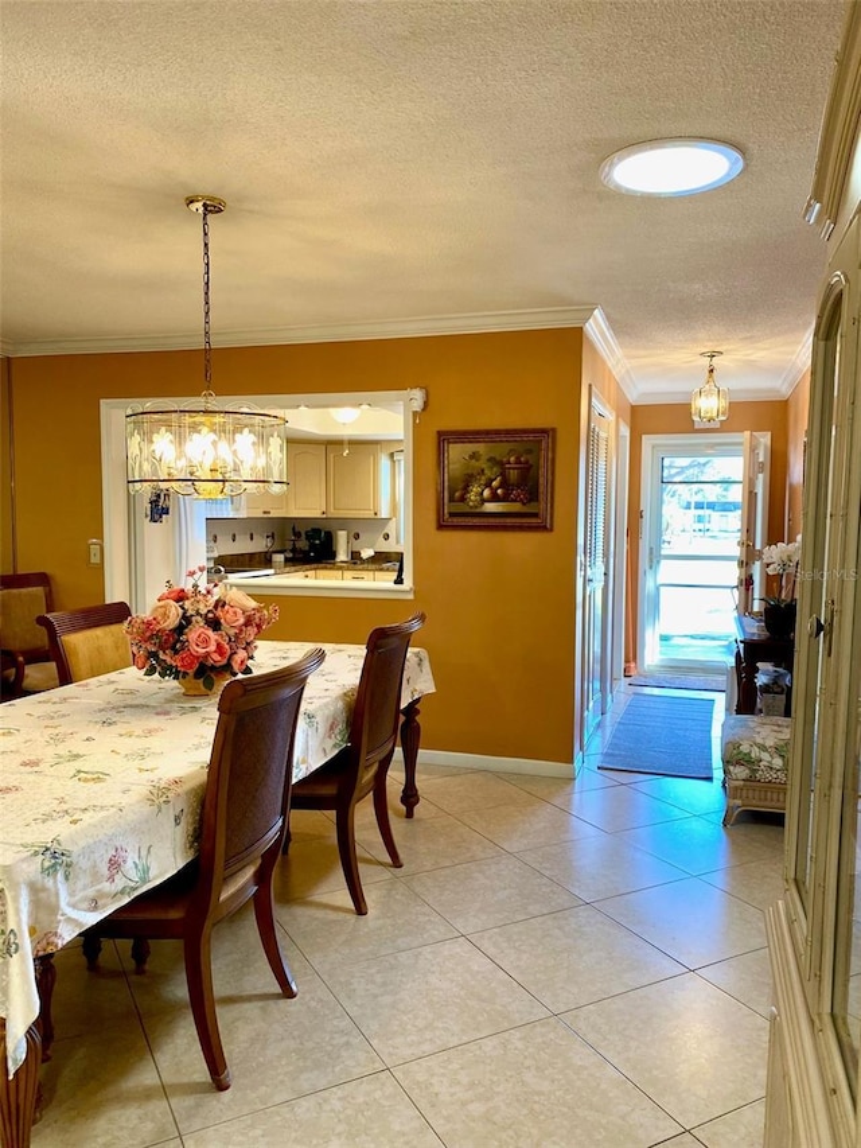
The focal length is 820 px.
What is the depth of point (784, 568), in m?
4.21
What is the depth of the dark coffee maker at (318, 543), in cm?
799.2
